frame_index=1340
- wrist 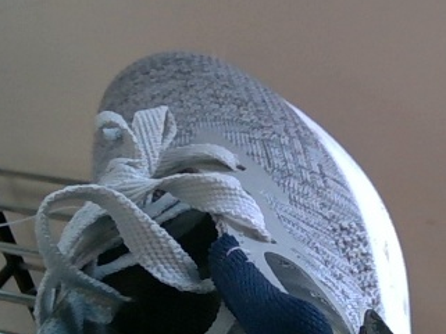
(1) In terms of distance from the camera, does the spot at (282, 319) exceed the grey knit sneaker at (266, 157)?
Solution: No.
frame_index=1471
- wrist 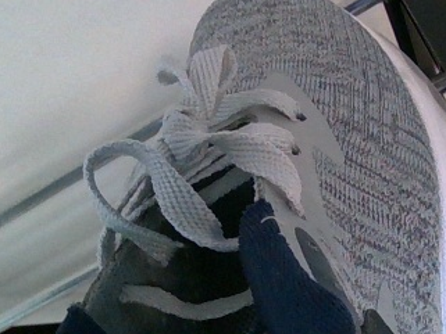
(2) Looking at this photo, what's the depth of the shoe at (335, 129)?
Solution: 15 centimeters.
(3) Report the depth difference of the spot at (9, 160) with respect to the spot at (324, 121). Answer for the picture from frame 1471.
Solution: 23 centimeters.
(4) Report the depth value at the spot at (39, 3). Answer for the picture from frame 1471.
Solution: 28 centimeters.
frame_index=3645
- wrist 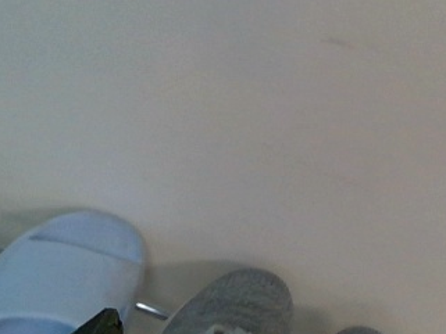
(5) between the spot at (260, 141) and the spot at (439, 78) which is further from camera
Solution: The spot at (260, 141).
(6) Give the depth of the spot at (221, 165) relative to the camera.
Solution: 38 centimeters.
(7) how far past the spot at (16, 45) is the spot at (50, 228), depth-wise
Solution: 6 centimeters.
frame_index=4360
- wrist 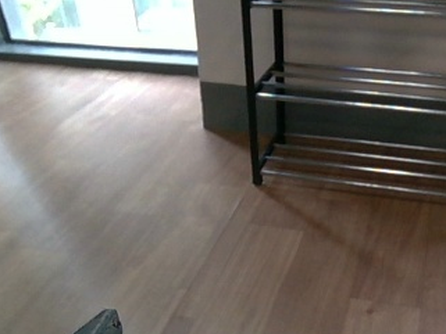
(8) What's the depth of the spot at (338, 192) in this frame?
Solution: 106 centimeters.
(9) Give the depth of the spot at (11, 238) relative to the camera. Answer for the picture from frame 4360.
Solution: 103 centimeters.
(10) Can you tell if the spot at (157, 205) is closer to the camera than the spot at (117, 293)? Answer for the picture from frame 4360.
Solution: No.
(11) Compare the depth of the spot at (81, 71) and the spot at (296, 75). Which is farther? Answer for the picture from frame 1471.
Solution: The spot at (81, 71).
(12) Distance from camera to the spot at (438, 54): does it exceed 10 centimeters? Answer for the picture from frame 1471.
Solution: Yes.
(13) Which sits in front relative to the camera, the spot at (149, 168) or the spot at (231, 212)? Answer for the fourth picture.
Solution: The spot at (231, 212).
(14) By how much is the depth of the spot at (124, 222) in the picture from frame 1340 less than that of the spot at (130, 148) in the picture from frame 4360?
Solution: 117 centimeters.
